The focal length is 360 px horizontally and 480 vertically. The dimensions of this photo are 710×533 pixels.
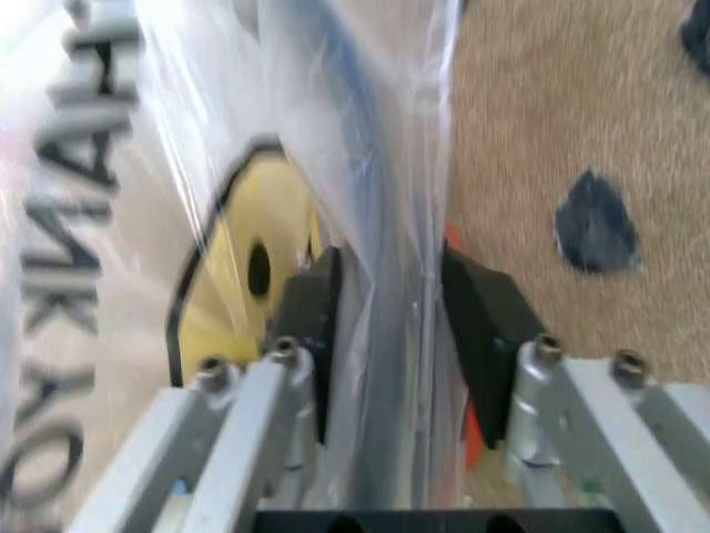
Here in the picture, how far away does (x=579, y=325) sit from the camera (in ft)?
0.903

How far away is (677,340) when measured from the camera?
0.241 meters

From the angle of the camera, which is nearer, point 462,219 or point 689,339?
point 689,339

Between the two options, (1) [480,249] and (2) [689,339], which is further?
(1) [480,249]

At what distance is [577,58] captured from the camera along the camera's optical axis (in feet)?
0.961

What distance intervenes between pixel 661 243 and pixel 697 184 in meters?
0.037

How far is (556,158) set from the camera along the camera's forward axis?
0.969 feet

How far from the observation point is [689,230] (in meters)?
0.247

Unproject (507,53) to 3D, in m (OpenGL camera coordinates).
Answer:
(0.141, 0.145, -0.319)

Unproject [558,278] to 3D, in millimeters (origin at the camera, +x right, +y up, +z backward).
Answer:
(168, -5, -286)

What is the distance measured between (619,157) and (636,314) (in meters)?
0.091

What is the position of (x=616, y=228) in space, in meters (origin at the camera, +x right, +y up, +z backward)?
(0.203, 0.024, -0.270)

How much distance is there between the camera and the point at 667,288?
0.816ft

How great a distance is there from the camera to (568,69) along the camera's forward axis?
296 mm

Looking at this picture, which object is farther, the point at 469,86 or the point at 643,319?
the point at 469,86

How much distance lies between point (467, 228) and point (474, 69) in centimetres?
11.2

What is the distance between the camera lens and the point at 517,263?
0.993ft

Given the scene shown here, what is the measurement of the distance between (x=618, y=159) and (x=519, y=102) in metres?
0.084

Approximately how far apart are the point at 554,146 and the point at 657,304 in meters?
0.116

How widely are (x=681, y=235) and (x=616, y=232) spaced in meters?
0.038

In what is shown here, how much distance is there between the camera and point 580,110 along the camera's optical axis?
0.290m
